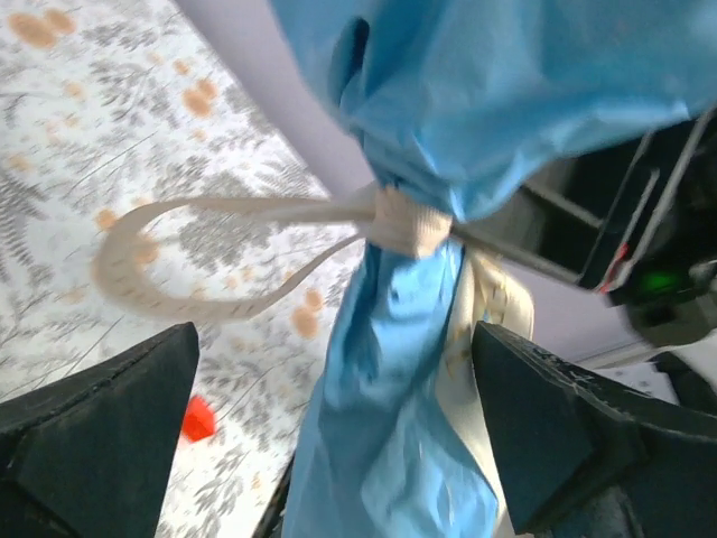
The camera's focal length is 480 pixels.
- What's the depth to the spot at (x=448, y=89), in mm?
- That's 94 mm.
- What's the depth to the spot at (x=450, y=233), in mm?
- That's 137 mm.
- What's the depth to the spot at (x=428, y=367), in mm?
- That's 137 mm.
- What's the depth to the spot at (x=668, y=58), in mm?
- That's 91 mm.
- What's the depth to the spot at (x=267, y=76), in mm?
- That's 684 mm.
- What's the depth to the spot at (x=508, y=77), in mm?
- That's 93 mm.
